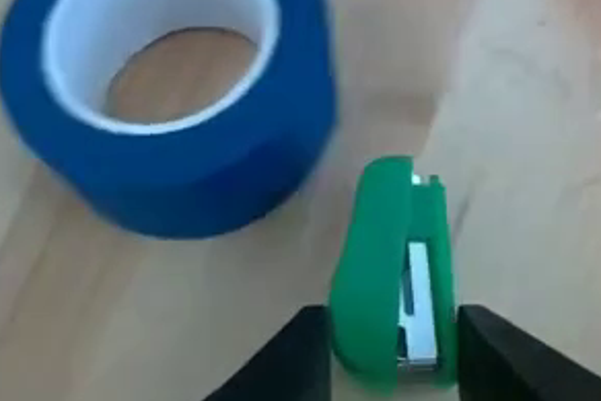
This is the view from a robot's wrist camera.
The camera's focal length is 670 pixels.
The estimated depth of the green stapler from the camera is 4 inches.
